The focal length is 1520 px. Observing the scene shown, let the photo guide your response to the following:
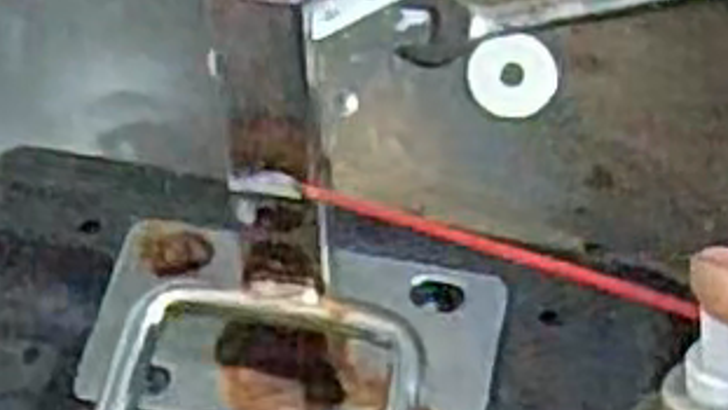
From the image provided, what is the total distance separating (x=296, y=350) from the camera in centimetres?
43.1

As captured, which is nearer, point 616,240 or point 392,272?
point 392,272

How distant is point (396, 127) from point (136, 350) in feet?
0.525

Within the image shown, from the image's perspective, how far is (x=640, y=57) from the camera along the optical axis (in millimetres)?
521

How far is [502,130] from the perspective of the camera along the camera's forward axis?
1.706 feet

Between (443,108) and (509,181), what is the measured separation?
33 mm

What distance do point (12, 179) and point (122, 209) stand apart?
0.039 meters

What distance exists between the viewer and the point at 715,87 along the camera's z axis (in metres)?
0.518

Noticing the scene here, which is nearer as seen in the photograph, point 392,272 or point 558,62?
point 392,272

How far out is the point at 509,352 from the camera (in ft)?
1.414

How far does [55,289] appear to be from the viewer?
0.450m

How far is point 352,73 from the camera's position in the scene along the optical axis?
0.523 metres

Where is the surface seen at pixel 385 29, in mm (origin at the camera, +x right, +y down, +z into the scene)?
(7, -60, 525)

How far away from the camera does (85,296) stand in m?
0.447

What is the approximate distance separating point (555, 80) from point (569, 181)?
0.115ft

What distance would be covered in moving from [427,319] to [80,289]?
101mm

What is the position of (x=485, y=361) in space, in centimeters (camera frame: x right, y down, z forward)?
(3.4, 4.4, 42.8)

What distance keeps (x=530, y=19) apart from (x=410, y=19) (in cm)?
4.1

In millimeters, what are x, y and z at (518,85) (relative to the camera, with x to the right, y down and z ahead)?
(53, -41, 519)

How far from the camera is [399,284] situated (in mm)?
444
